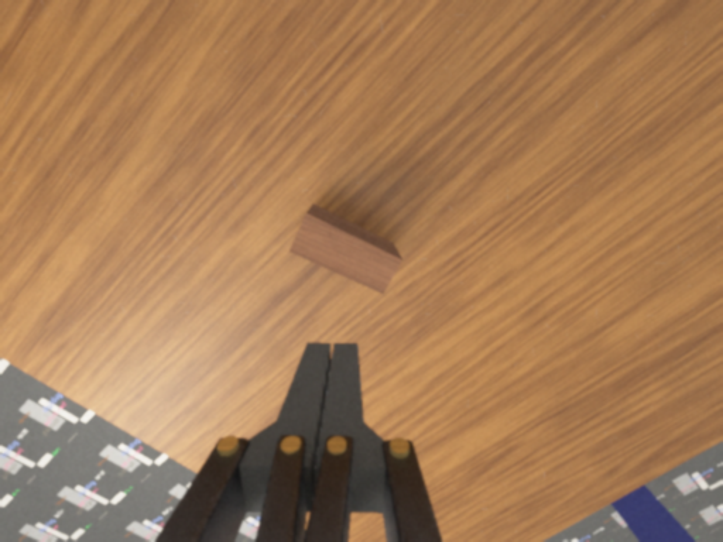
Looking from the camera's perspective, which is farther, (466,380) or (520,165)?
(466,380)

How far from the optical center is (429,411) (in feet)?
1.261

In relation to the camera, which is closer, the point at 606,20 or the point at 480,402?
the point at 606,20

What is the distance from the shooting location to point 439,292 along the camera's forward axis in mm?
329

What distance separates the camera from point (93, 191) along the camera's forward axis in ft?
0.915

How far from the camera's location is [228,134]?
26.8cm

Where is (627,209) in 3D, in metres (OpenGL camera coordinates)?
(0.264, 0.061, -0.306)

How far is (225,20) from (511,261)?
33.0 cm

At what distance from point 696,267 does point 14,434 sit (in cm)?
218.4

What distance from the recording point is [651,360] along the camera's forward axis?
0.372 metres

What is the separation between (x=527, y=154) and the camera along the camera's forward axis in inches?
11.18

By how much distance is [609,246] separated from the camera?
31.9 cm

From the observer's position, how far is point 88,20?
23.6 centimetres

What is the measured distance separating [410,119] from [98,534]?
2359 millimetres

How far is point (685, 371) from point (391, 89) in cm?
48.0

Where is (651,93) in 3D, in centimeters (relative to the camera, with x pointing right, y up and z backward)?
(25.5, 15.5, -27.1)

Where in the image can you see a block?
(346,249)

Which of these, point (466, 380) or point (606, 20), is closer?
point (606, 20)
